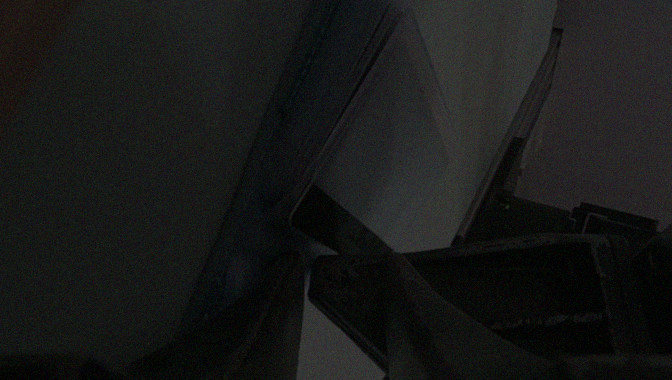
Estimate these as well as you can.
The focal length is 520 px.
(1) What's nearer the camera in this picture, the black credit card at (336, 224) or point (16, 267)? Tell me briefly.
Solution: Point (16, 267), it seems.
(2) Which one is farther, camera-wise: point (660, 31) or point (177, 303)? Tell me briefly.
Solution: Point (660, 31), by depth.
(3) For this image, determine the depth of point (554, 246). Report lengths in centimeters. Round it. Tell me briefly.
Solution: 14 cm.
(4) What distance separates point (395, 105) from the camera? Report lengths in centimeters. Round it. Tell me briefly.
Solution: 19 cm from the camera.
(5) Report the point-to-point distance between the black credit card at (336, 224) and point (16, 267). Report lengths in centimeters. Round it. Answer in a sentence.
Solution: The distance is about 9 cm.
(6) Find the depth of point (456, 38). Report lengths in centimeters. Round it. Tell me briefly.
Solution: 25 cm from the camera.
